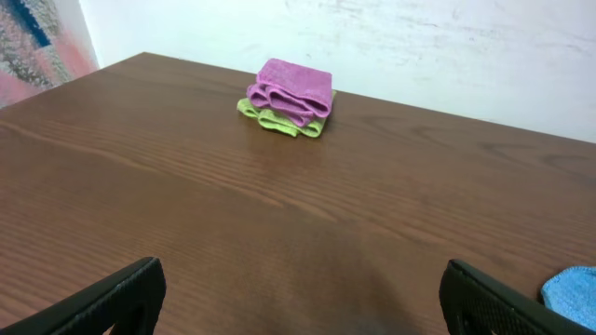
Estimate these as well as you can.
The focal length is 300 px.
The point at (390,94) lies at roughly 62.3 centimeters from the camera.
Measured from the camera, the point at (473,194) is 38.7 centimeters away.
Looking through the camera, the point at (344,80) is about 63.8 centimeters away.
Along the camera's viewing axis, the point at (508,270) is 29.7 centimeters out.
